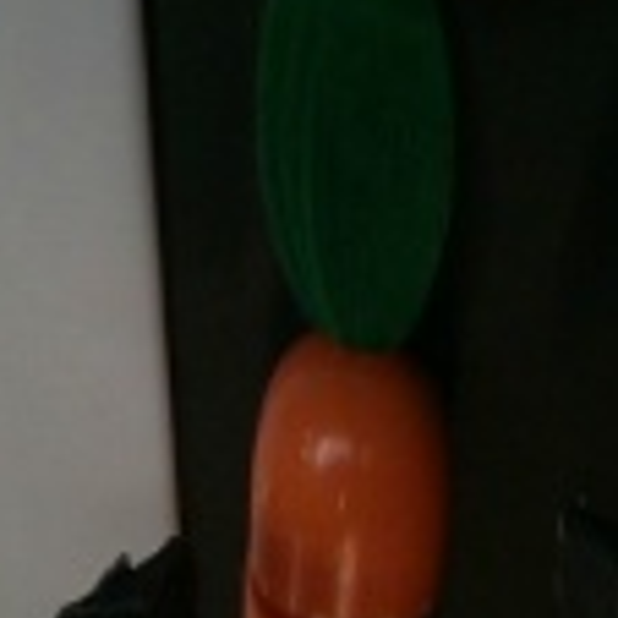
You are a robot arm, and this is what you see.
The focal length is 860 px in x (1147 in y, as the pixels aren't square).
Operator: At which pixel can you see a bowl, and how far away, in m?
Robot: Bowl not visible.
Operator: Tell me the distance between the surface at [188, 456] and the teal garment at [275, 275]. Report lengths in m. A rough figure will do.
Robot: Not in frame.
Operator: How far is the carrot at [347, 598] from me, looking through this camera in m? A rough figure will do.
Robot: 0.15
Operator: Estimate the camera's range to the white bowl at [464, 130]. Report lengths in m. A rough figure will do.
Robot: Not in the image.
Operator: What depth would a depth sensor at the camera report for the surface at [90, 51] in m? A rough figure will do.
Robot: 0.17
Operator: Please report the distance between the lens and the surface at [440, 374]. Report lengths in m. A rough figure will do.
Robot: 0.17
